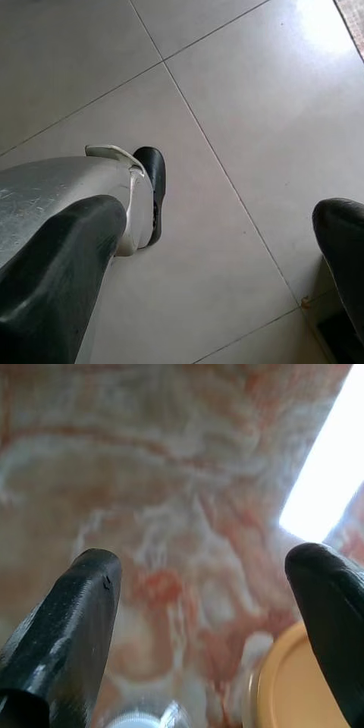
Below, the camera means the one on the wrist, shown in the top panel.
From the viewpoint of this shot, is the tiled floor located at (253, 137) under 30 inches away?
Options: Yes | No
Yes

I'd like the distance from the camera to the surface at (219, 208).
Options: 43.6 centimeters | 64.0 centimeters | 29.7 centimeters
64.0 centimeters

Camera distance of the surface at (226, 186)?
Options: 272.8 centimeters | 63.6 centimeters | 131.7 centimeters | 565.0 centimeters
63.6 centimeters

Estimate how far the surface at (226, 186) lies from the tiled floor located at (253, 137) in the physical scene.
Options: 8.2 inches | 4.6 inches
4.6 inches

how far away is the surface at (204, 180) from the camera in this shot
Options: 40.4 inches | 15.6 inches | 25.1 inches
25.1 inches

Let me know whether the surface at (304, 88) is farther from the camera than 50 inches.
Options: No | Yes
No

